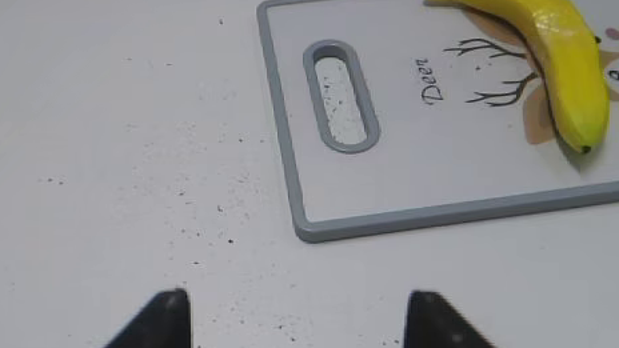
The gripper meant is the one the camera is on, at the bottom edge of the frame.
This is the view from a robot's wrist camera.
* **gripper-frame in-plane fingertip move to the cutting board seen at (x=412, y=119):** Right 8.5 cm; down 5.7 cm
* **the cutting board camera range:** 45.8 cm
